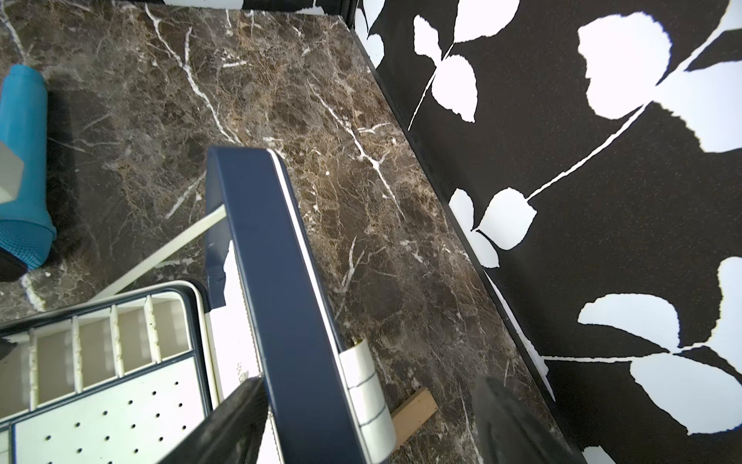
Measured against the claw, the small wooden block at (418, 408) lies right.
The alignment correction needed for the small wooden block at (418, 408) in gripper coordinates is 5.6 cm to the right and 20.2 cm down.
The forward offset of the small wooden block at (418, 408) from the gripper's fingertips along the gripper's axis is 12.0 cm.
